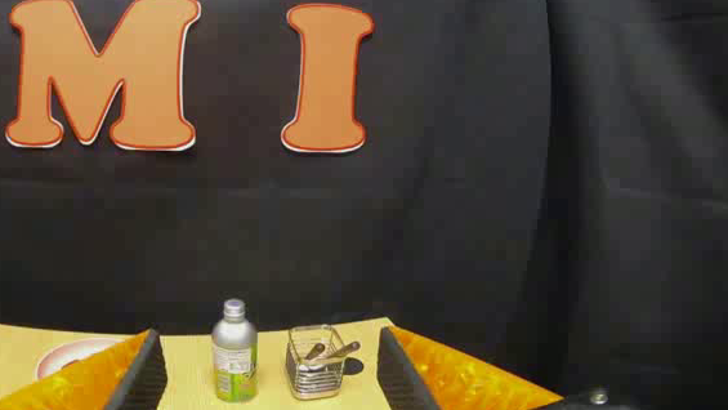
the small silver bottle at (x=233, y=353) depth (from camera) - 0.504 m.
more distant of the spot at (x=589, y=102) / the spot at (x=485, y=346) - The spot at (x=485, y=346).
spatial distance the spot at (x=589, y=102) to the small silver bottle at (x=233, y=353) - 0.807 m.
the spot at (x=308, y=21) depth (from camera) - 0.697 m.
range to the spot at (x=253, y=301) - 0.804 m.
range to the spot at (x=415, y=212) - 0.872 m.
